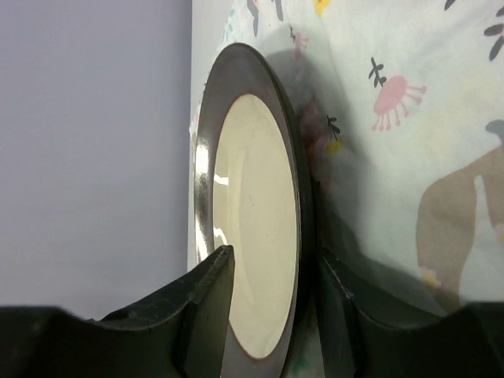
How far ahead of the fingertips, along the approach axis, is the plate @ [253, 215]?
0.068 m ahead.
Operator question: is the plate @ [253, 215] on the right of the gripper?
Nope.
